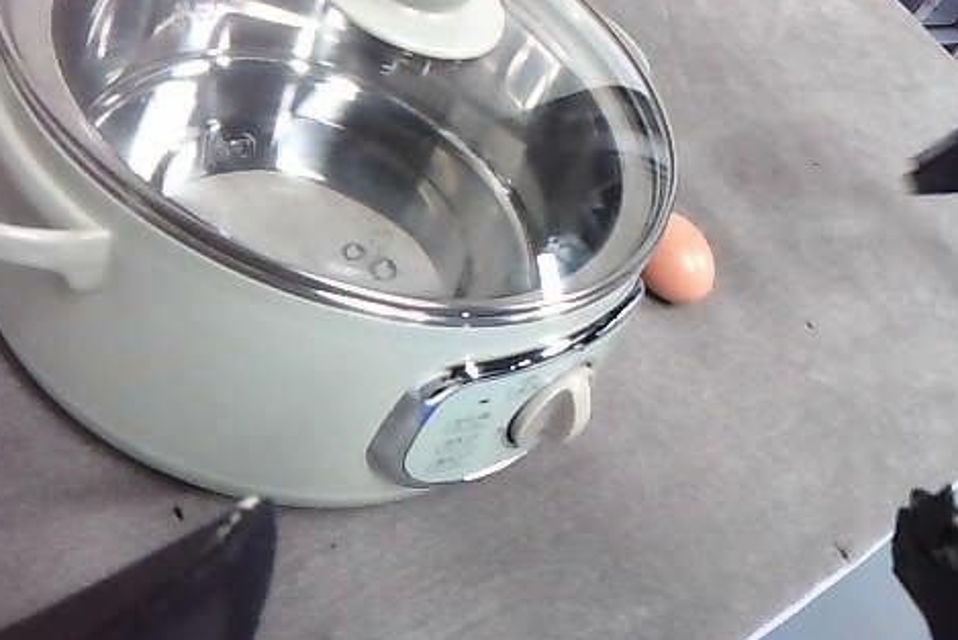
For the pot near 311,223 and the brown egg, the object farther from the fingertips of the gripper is the brown egg.
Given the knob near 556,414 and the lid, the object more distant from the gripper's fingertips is the lid.
